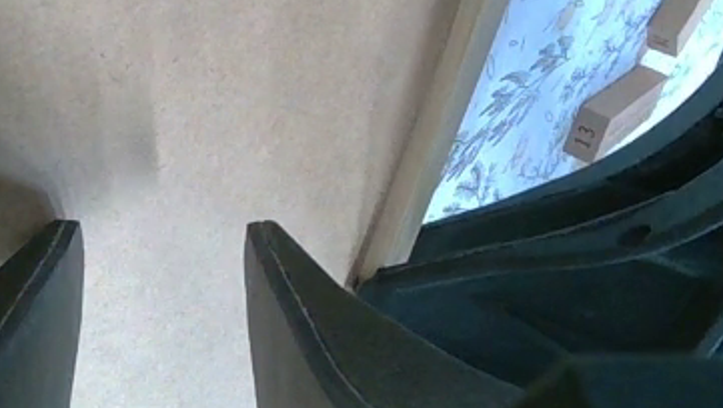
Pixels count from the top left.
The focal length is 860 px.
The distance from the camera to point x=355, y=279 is 26.8 cm.
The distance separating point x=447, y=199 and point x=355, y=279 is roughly 7.2 cm.
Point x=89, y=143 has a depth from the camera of 13.6 cm.
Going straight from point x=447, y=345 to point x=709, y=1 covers 27.8 cm.
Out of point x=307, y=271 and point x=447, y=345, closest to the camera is point x=307, y=271.
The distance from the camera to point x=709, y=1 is 44.9 cm.
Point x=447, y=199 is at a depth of 32.8 cm.
